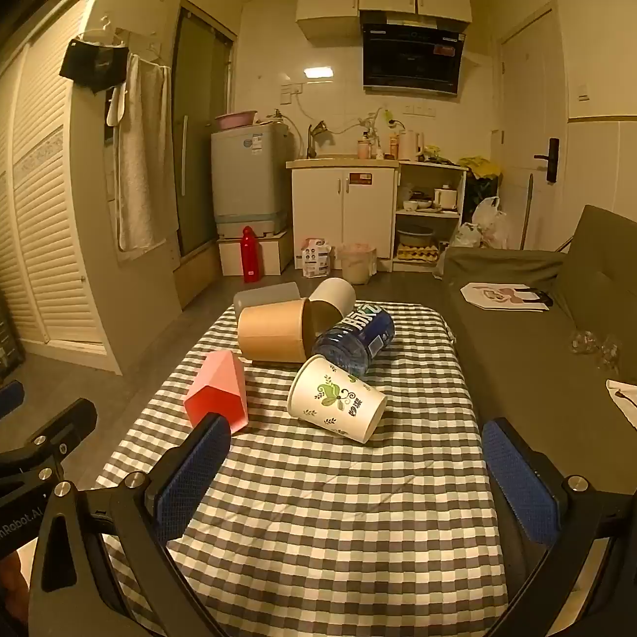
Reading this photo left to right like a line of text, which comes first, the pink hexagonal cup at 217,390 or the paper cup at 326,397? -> the pink hexagonal cup
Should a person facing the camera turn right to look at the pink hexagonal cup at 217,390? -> yes
